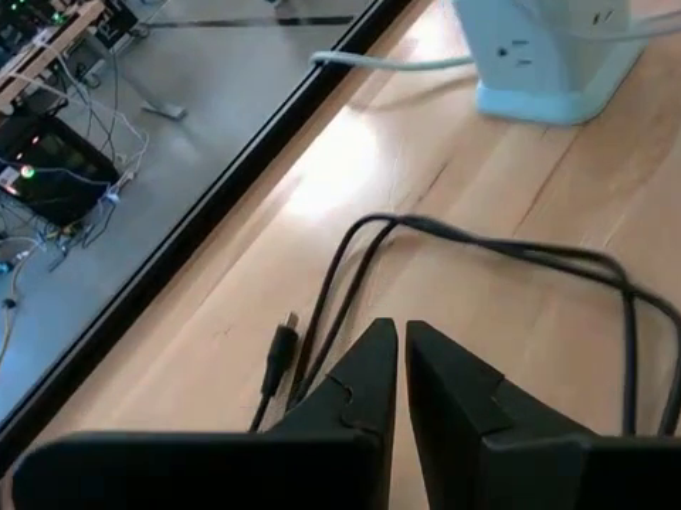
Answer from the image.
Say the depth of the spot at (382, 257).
approximately 10.8 inches

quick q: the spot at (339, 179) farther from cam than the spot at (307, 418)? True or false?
true

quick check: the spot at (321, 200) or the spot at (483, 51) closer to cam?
the spot at (483, 51)

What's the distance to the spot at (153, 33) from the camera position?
approximately 165.6 inches

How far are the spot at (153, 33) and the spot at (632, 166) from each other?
approximately 189.2 inches

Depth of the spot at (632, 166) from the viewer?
approximately 8.8 inches

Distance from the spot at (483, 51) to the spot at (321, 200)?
approximately 5.6 inches

